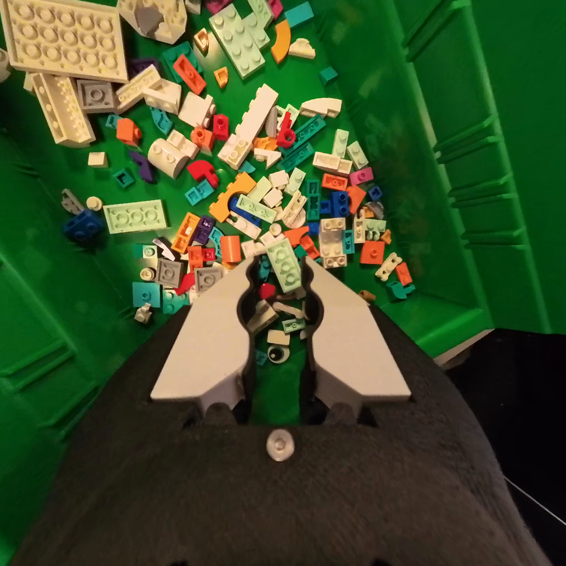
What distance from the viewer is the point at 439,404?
0.203 feet

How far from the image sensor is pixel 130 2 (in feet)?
0.383

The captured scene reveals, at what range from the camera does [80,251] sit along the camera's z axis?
13.7 centimetres

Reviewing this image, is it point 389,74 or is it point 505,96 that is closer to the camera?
point 505,96

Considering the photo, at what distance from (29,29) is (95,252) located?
105 mm

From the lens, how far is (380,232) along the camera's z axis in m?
0.170

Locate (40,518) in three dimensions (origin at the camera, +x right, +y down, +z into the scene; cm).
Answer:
(-4.4, 4.3, 4.3)

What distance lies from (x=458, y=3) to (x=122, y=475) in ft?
0.539

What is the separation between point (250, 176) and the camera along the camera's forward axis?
0.149 metres

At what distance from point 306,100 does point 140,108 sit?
0.097 metres

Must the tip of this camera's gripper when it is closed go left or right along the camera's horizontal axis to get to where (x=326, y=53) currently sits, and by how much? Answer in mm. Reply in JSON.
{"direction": "right", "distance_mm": 26}

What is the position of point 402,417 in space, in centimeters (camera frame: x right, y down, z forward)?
(3.0, 3.3, 5.9)

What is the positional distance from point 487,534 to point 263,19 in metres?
0.218

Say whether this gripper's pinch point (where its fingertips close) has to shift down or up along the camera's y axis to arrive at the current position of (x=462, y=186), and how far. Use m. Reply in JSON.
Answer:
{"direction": "up", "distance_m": 0.030}

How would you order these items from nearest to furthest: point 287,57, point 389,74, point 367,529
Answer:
point 367,529 < point 389,74 < point 287,57

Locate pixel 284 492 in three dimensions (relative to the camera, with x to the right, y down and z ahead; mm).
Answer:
(0, 38, 44)

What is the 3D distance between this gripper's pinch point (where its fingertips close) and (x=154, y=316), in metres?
0.093

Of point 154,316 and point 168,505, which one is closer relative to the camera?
point 168,505

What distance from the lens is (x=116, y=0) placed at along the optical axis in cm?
12.5

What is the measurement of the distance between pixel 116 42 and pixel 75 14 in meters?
0.018

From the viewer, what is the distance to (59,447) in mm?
86

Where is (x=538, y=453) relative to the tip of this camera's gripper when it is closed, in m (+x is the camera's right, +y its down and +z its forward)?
(0.298, 0.214, 0.125)

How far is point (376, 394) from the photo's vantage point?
6.4 cm

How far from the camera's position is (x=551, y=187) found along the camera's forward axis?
0.084 meters

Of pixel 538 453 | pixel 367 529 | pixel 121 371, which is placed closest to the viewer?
pixel 367 529

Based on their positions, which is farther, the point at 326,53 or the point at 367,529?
the point at 326,53
